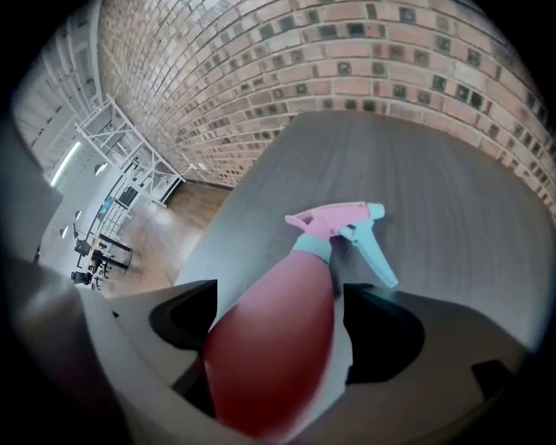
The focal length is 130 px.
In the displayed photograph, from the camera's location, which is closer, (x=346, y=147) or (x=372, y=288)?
(x=372, y=288)

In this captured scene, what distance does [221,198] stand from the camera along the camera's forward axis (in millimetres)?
1440

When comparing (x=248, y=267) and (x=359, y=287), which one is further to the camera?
(x=248, y=267)

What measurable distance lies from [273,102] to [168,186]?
242.6 cm

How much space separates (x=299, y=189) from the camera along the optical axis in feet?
0.642

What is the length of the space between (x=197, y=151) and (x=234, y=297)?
132.9 centimetres

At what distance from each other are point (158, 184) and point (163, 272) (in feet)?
6.214

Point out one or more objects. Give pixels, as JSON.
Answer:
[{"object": "spray bottle", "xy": [279, 348]}, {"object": "brick wall", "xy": [347, 52]}, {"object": "grey tabletop", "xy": [451, 191]}]

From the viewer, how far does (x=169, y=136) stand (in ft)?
3.203

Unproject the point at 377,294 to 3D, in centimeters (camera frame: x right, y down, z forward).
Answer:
(6.1, 4.7, 6.3)

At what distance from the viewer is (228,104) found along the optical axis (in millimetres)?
509

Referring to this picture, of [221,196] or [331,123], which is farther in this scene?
[221,196]

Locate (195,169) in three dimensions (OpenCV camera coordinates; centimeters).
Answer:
(-101.6, -60.2, 140.8)

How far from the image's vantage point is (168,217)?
1656mm

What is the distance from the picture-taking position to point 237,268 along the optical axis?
0.168 m

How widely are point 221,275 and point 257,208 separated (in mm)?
113

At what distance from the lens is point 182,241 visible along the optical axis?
1.335 metres

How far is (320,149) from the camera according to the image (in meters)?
0.221
